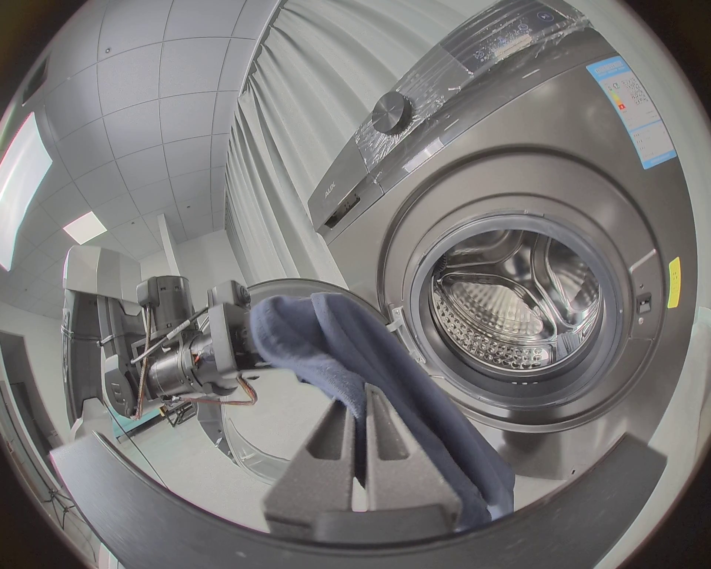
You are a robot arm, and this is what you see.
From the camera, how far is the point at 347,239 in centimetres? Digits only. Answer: 38.3
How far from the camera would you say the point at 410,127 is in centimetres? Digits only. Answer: 19.4
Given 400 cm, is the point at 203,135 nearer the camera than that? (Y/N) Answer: Y
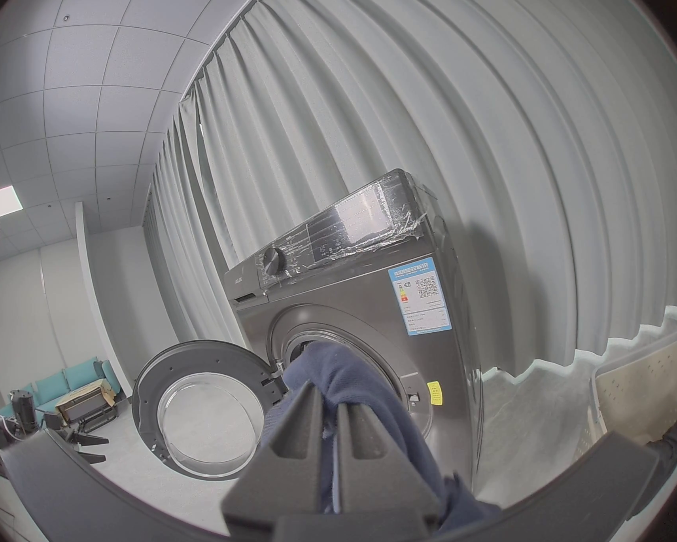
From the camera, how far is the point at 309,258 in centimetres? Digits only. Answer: 36.7
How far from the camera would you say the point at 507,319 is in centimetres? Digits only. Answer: 63.2
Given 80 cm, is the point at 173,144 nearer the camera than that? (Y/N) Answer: N
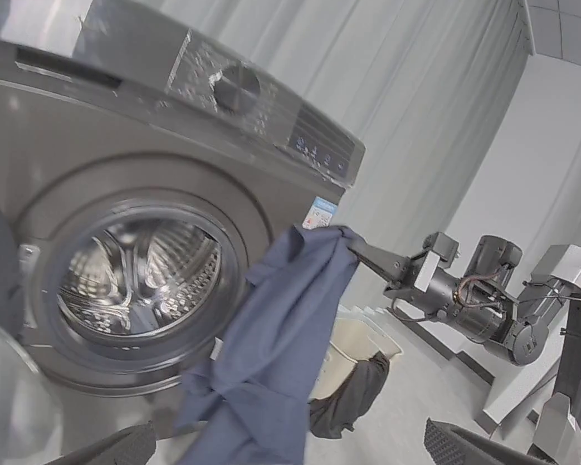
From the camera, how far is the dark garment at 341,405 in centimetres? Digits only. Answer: 75.1
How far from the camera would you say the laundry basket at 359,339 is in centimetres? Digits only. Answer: 114.2
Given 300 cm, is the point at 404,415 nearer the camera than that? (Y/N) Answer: Y
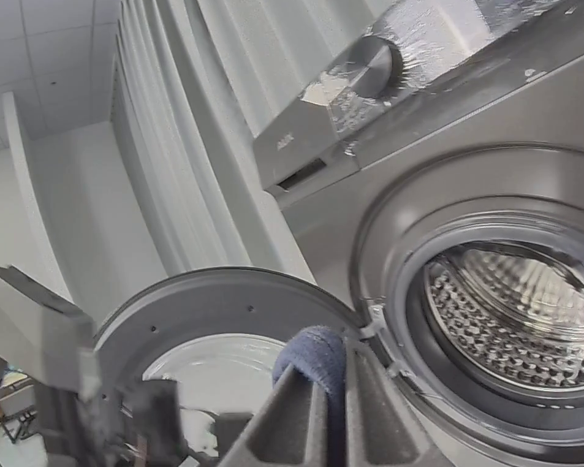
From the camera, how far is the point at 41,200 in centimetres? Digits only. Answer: 343.4
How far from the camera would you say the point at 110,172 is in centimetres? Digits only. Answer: 384.5
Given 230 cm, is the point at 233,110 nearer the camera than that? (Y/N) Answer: Y
